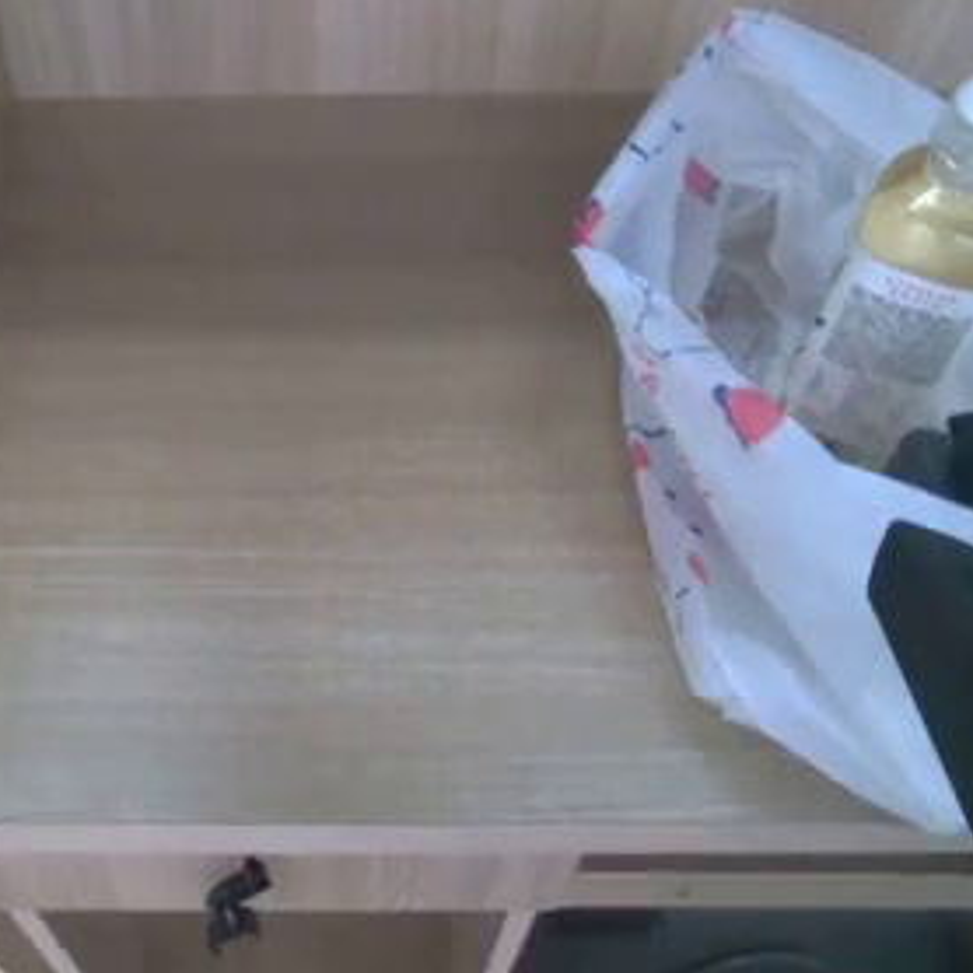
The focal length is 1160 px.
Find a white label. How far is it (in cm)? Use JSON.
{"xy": [890, 330], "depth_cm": 45.4}
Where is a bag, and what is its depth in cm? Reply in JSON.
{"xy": [719, 211], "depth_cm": 57.3}
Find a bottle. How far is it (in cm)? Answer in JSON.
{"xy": [953, 208], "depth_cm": 41.7}
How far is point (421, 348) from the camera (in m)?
0.58
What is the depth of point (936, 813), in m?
0.41
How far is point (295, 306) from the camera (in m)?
0.60
